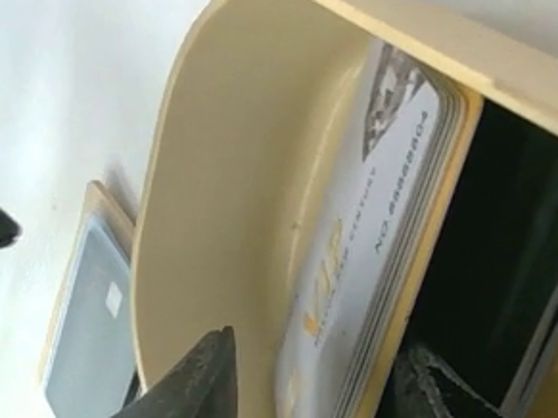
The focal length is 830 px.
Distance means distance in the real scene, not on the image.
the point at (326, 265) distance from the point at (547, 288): 48mm
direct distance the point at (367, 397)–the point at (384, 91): 54mm
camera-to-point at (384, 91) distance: 148mm
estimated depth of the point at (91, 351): 298mm
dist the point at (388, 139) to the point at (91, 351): 189mm
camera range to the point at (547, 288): 126mm
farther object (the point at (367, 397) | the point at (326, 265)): the point at (326, 265)
